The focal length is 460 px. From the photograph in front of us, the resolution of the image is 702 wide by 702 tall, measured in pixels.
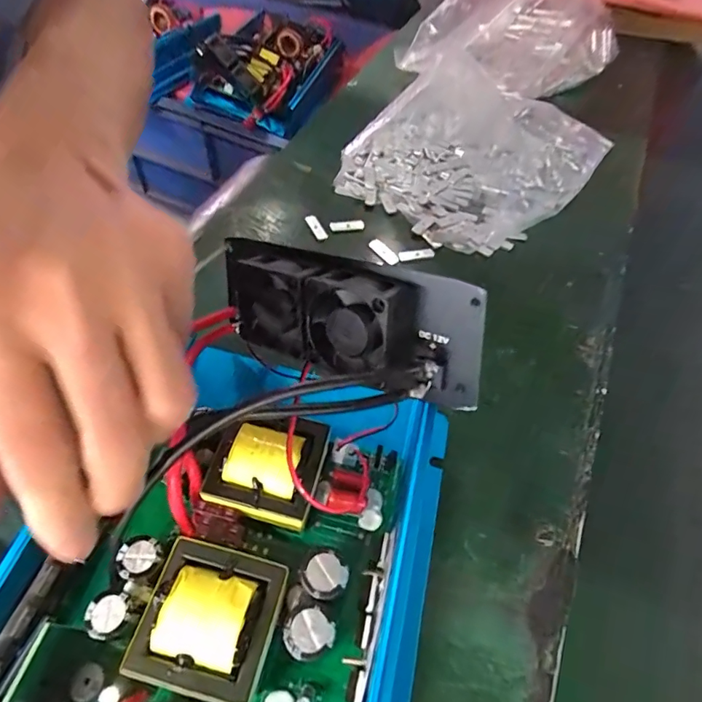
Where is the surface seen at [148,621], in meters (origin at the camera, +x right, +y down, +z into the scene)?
(-0.069, 0.092, 0.158)

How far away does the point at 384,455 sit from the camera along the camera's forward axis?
0.218 meters

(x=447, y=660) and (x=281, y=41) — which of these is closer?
(x=447, y=660)

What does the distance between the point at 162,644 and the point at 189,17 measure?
0.832 metres

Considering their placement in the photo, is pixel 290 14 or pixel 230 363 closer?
pixel 230 363

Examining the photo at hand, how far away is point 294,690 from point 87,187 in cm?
19.9

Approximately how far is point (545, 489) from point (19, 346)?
233mm

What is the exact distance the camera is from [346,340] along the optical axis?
0.627ft

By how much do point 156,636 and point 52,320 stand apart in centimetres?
10.8

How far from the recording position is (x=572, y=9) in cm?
45.7

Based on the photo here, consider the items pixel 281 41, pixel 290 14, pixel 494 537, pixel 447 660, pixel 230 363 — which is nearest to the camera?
pixel 447 660

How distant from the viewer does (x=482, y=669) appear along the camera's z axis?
19.6cm

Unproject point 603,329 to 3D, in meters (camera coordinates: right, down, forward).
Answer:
(0.167, -0.014, 0.306)

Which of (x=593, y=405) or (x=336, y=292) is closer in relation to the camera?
(x=336, y=292)

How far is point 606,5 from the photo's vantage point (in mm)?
446

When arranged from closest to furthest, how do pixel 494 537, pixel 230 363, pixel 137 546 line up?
pixel 137 546, pixel 494 537, pixel 230 363

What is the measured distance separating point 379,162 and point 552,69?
227mm

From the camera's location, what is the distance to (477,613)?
0.207 m

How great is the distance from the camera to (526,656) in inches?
7.86

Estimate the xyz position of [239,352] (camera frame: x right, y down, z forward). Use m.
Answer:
(-0.064, 0.001, 0.264)

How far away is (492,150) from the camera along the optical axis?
400 millimetres

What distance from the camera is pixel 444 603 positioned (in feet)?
0.683
